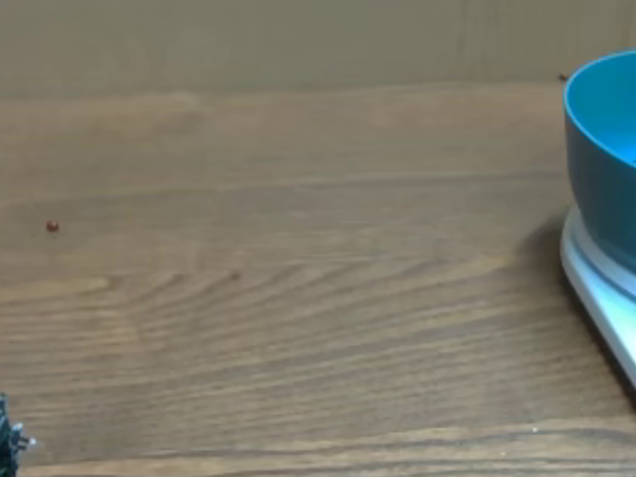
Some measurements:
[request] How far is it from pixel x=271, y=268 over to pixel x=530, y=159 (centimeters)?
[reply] 21
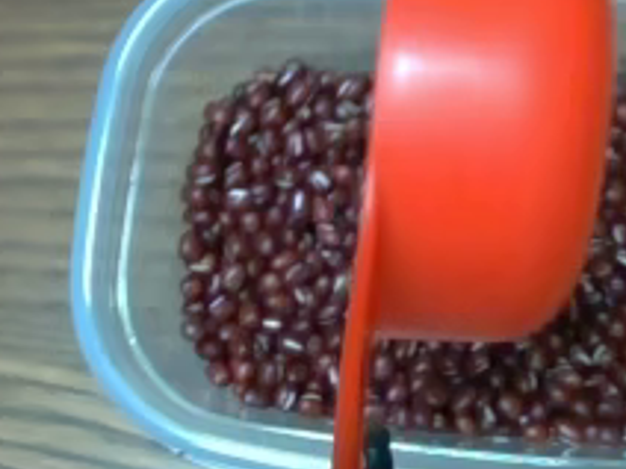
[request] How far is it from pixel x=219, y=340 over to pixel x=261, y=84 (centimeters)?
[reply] 7
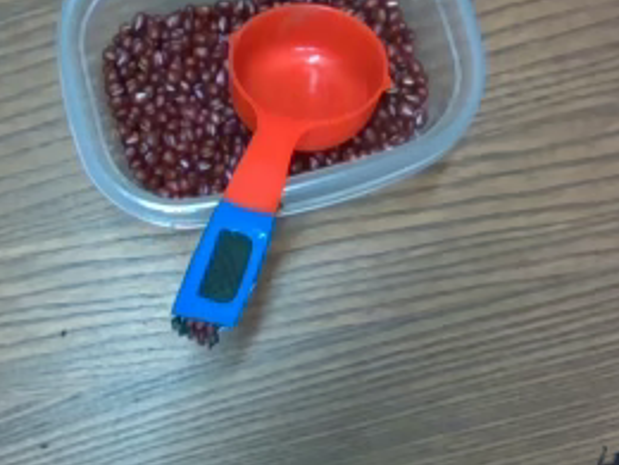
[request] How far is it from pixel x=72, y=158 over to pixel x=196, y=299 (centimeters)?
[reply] 13
